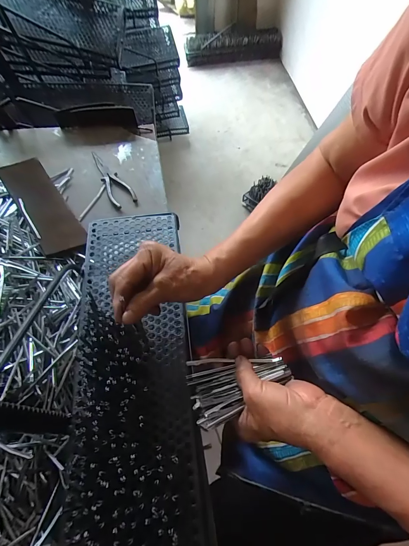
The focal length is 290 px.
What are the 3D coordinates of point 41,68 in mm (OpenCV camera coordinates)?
(-473, -592, 834)

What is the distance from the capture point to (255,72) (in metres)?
1.770

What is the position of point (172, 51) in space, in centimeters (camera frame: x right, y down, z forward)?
(-12.6, -85.7, 111.9)

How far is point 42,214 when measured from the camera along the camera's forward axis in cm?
55.8

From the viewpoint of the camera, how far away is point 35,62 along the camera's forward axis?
816 millimetres

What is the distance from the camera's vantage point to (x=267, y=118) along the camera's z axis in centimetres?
153.9

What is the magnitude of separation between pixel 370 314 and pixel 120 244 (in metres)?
0.359

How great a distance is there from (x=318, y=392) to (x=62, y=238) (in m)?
0.492

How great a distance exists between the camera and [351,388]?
27.1cm

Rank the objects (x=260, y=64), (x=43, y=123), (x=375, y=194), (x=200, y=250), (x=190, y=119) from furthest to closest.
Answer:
(x=260, y=64), (x=190, y=119), (x=200, y=250), (x=43, y=123), (x=375, y=194)

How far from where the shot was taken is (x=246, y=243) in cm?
33.3

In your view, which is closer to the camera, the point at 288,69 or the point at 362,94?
the point at 362,94

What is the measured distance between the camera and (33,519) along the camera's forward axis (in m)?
0.318

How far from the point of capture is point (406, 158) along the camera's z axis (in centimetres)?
21.2

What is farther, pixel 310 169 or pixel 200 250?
pixel 200 250

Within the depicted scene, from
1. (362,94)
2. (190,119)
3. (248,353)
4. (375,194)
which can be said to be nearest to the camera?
(375,194)

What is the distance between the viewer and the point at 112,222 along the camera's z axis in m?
0.483

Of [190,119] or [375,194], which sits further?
[190,119]

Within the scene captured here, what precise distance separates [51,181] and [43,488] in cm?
54.0

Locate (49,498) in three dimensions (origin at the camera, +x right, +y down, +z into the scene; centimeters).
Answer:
(-18.1, 26.2, 33.6)

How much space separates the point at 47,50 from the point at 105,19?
17.8cm

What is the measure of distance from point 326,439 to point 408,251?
0.560 feet

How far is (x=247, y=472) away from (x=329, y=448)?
0.229m
